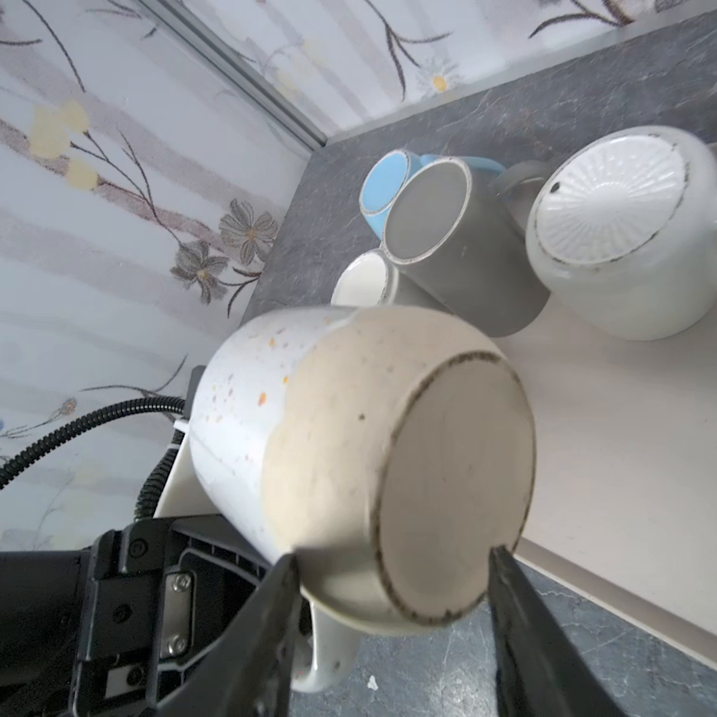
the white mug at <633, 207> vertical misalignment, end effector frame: 0.054 meters up
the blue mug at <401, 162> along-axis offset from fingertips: 0.286 meters
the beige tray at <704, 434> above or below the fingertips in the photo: above
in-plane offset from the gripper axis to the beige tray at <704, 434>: 0.170 meters right, 0.052 meters down
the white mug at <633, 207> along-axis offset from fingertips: 0.141 meters
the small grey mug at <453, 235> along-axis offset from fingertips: 0.181 meters
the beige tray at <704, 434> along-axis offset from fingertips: 0.112 meters
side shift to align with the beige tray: 0.170 meters right
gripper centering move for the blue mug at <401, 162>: 0.011 meters right, 0.063 meters up
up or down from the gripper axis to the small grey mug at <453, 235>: up
